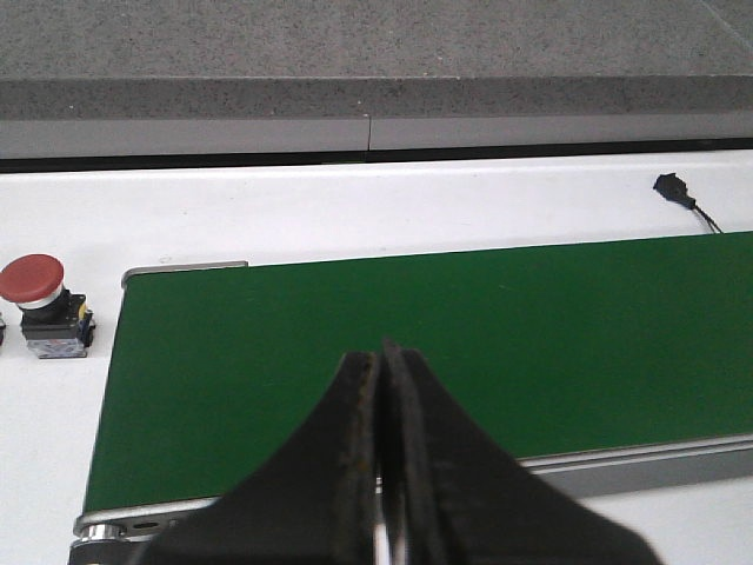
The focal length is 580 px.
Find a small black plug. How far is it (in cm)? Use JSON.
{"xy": [667, 185], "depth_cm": 55.8}
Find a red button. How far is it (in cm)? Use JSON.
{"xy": [32, 277], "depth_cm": 36.4}
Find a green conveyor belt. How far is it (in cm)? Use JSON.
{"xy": [590, 346], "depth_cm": 35.6}
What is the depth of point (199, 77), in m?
0.486
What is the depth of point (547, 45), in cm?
55.3
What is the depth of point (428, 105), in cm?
52.8
